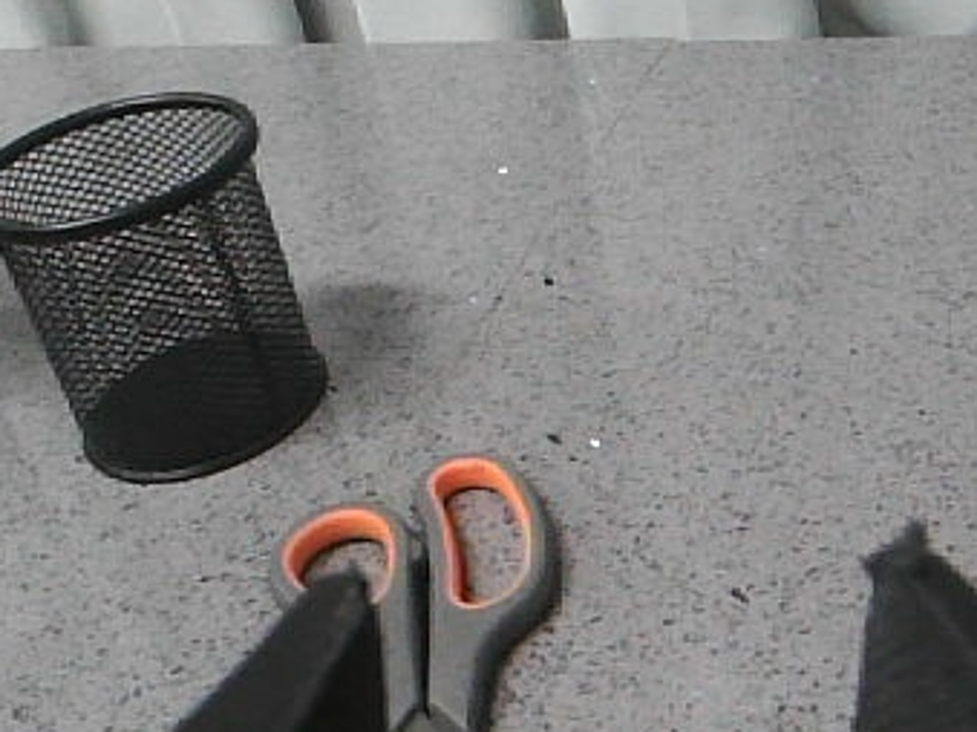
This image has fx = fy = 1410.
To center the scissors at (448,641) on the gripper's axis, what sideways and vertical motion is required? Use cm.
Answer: In gripper coordinates, pointing the fingers straight at the scissors at (448,641) calls for a shift of 4.3 cm to the left and 14.1 cm down.
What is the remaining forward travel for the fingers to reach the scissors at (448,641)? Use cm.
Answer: Ignoring sideways offset, the scissors at (448,641) is ahead of the fingertips along the gripper's axis by 20.7 cm.
